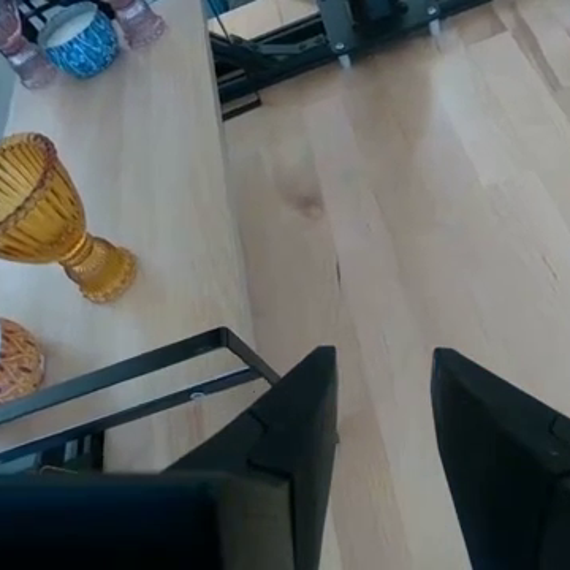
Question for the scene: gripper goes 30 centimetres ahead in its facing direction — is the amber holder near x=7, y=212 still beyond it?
No
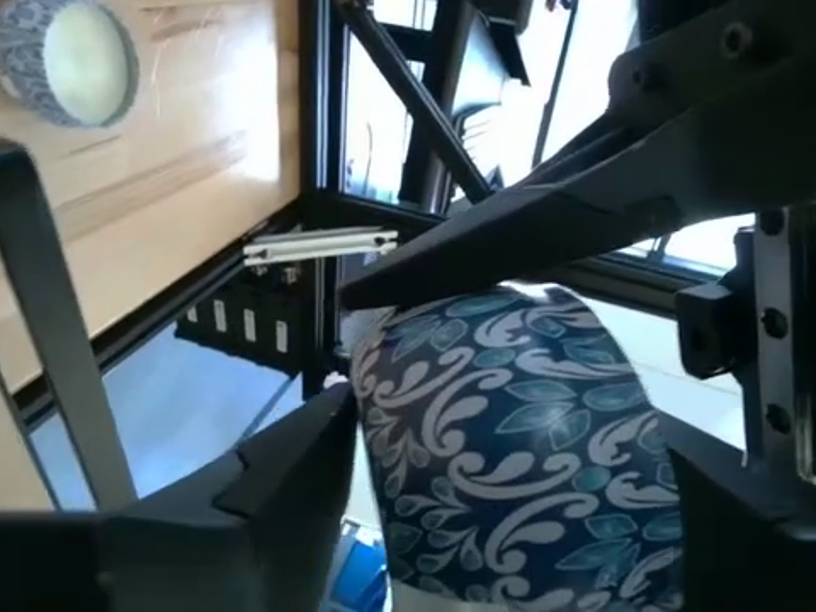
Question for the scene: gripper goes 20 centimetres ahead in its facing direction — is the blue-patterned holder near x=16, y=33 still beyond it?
No
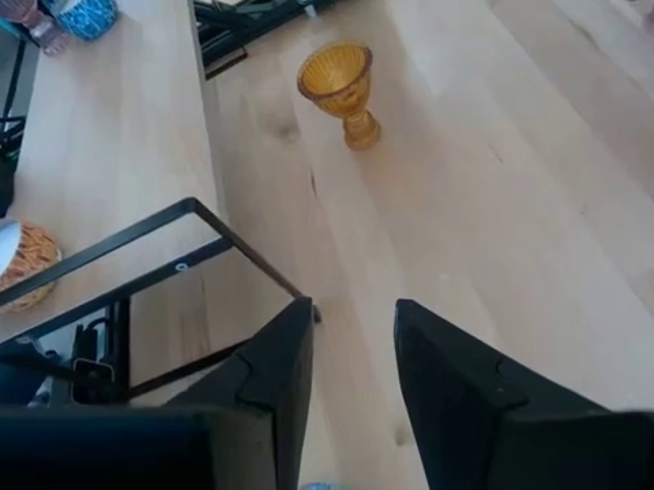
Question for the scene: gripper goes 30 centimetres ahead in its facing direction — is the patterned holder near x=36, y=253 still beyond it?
No
